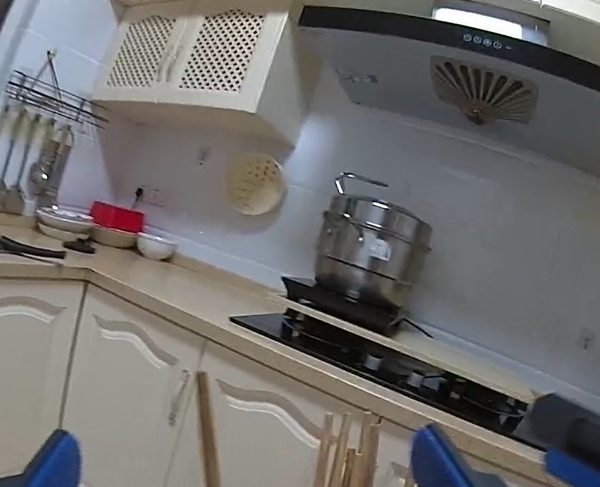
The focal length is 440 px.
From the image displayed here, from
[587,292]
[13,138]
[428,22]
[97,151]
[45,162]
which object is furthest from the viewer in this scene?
[97,151]

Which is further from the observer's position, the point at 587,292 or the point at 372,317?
the point at 587,292

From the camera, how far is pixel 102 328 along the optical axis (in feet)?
3.360

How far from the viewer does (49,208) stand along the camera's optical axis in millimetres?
1426

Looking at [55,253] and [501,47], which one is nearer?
[501,47]

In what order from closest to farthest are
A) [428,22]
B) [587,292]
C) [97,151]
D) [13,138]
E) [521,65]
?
[521,65] → [428,22] → [587,292] → [13,138] → [97,151]

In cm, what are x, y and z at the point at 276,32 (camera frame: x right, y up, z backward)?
(-5.2, 65.1, -123.0)

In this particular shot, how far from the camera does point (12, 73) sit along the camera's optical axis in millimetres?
1176

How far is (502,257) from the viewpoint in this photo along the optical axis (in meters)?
1.240

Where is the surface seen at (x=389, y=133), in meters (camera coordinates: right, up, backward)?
(0.299, 0.369, -1.410)

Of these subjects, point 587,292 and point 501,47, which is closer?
point 501,47

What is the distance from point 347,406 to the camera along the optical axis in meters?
0.782

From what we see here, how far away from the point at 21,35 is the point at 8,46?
63 mm

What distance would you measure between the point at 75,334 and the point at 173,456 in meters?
0.439

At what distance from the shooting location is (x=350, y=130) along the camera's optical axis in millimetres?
1457

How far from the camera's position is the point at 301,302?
1.005 metres

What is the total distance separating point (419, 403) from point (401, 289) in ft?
1.085

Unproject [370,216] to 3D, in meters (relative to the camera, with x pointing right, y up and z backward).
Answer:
(0.166, 0.065, -1.030)

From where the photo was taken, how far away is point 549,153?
47.21 inches

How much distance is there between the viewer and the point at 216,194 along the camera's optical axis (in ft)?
5.286

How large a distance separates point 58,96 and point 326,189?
1.033 meters

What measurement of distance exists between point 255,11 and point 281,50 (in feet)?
0.601

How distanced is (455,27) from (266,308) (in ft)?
2.973
